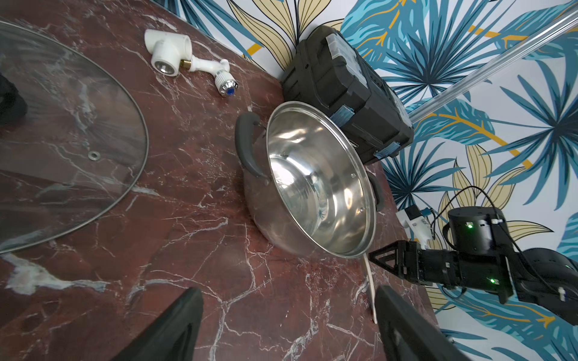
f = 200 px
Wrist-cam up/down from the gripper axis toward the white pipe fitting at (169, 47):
up
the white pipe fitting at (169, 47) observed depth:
12.4 in
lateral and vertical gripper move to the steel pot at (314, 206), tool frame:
2.3 in to the right and 6.6 in down
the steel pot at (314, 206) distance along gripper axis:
12.6 in
